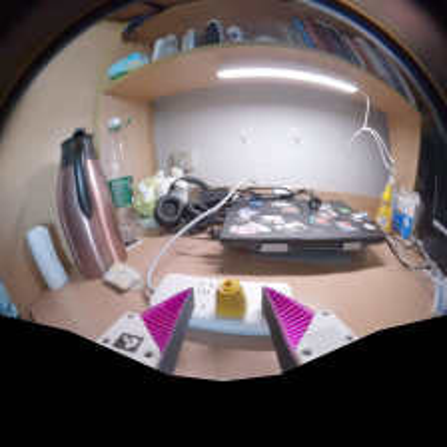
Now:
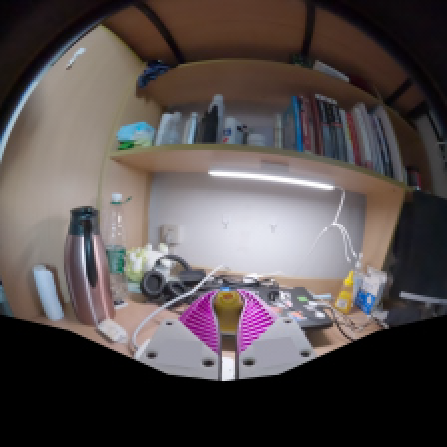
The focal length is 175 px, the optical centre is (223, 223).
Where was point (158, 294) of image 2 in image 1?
[177, 220]
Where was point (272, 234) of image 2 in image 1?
[296, 146]
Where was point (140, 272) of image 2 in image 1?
[153, 201]
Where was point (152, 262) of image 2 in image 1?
[166, 188]
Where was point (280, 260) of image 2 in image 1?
[308, 175]
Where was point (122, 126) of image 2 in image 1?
[113, 65]
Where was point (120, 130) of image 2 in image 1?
[111, 68]
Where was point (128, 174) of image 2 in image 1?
[126, 106]
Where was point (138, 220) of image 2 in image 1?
[145, 151]
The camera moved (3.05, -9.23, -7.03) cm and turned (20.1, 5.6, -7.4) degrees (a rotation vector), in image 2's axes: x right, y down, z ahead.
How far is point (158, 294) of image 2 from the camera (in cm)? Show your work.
In image 1: (177, 220)
Lens distortion: too large to triangulate
Depth: about 46.3 cm
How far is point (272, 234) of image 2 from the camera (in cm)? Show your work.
In image 1: (296, 146)
Lens distortion: too large to triangulate
Depth: about 78.0 cm
